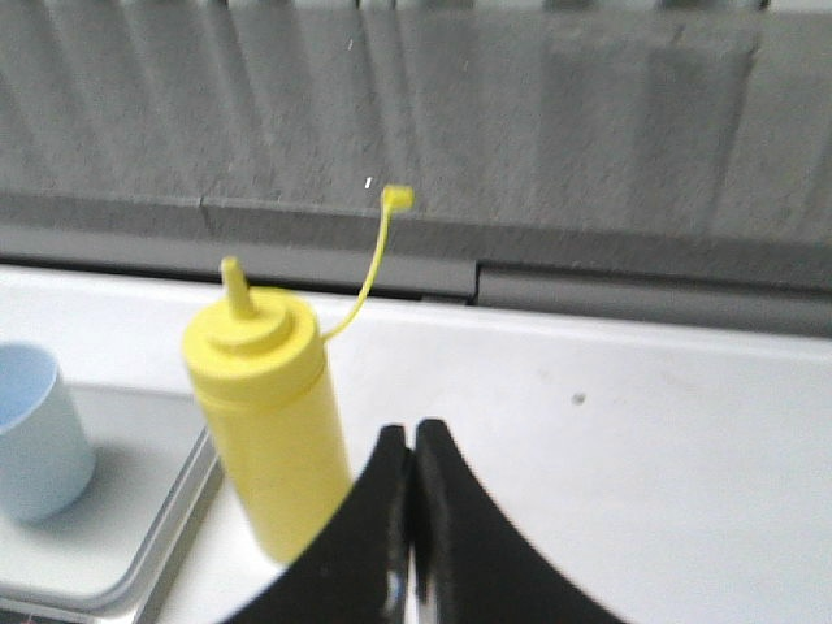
Distance from the fingertips to the cup: two hundred eighty-six millimetres.
Measured along the approach axis, the fingertips are short of the scale at <96, 562> by one hundred sixty-eight millimetres.
Lining the jaws up with the scale at <96, 562> requires a translation of one hundred sixty-nine millimetres to the left and one hundred seventy-seven millimetres down.
Centering the tool tip on the bottle calls for a sideways translation of sixty-nine millimetres to the left.
The fingertips would come level with the bottle after a forward move of one hundred forty-four millimetres.
